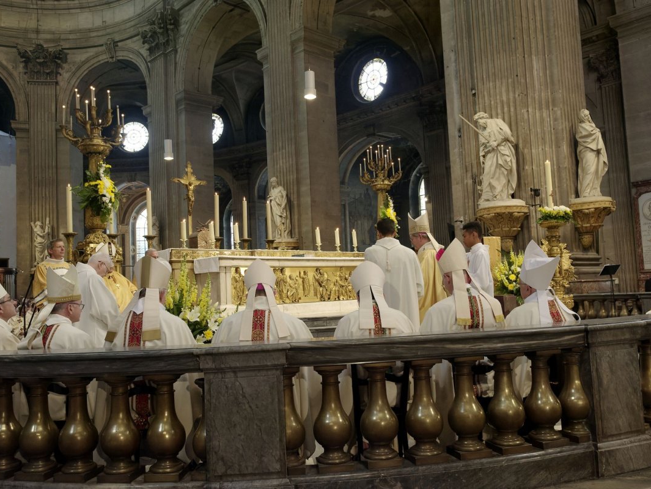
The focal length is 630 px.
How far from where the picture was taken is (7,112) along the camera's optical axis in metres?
28.4

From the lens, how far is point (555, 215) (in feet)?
27.3

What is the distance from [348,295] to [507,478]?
8.59 metres

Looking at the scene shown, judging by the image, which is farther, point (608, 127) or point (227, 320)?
point (608, 127)

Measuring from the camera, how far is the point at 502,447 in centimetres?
304

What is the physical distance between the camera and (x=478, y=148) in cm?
1080

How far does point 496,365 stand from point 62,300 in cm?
267

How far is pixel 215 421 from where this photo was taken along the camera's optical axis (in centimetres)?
276

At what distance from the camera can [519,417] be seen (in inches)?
120

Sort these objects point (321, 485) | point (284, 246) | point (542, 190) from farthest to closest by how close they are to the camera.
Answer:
point (284, 246), point (542, 190), point (321, 485)

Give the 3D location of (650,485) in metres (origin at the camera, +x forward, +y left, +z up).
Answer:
(2.93, -1.51, -1.12)

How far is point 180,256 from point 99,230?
8.33 ft

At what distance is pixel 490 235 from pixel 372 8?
15.9 m

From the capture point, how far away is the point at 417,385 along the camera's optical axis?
9.91 feet

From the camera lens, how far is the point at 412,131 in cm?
2535

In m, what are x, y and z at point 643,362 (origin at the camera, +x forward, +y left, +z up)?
(3.60, -1.82, -0.67)

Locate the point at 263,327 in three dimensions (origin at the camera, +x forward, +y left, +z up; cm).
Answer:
(397, 39, -52)

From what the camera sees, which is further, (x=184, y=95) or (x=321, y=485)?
(x=184, y=95)

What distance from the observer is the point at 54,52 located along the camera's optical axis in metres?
23.3

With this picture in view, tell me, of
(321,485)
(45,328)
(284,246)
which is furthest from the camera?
(284,246)

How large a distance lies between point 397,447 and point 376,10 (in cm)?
2256

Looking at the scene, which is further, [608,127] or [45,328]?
[608,127]

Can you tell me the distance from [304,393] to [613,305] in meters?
7.24
